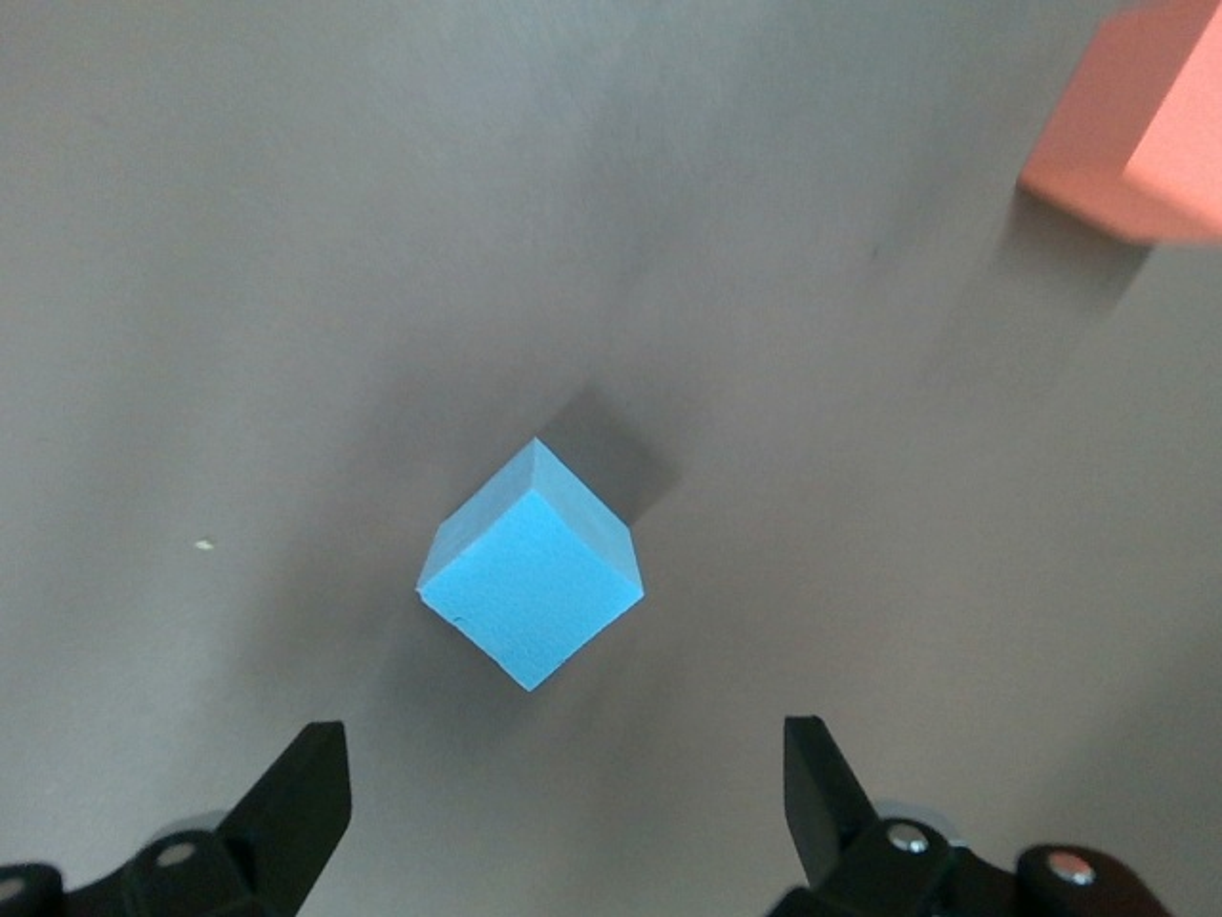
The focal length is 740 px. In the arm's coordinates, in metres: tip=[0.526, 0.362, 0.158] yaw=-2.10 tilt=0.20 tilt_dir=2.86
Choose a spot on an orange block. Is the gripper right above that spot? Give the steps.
Orange block: at (1138, 132)
Going straight down, the gripper lands at: (566, 560)
Gap right in the image ~ 0.189 m
Gap up in the image ~ 0.135 m
Image right, in the arm's axes = (cos(yaw), sin(yaw)) = (cos(-2.10), sin(-2.10)) = (-0.505, -0.863)
Image up, in the arm's axes = (-sin(yaw), cos(yaw)) = (0.863, -0.505)
Move = gap right * image right + gap up * image up = 0.189 * (-0.505, -0.863) + 0.135 * (0.863, -0.505) = (0.021, -0.231) m
New position = tip + move = (0.526, 0.362) + (0.021, -0.231) = (0.547, 0.131) m
Length of the move = sqrt(0.021**2 + (-0.231)**2) = 0.232 m
Lined up (within 0.02 m)? 0.232 >= 0.02, so no
